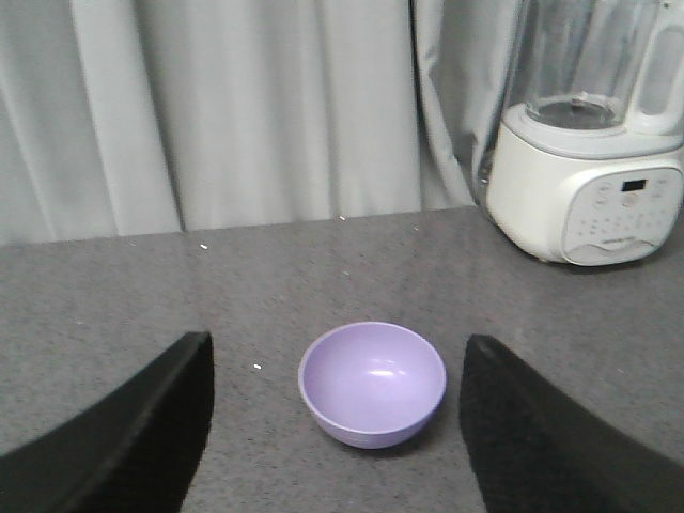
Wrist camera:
Q1. Say whether the arm needs to shift left or right to align with the lavender bowl at [371, 376]. Return JSON.
A1. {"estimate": "right"}

Q2. In the picture from the camera on the wrist, what's the up/down difference between the lavender bowl at [371, 376] and the gripper's direction line (centimetres)? Return JSON. Count down as positive.
A2. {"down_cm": 25.2}

Q3. How deep is the lavender bowl at [371, 376] relative to the fingertips, in the gripper's pointing direction (centimetres)? Return JSON.
A3. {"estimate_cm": 34.7}

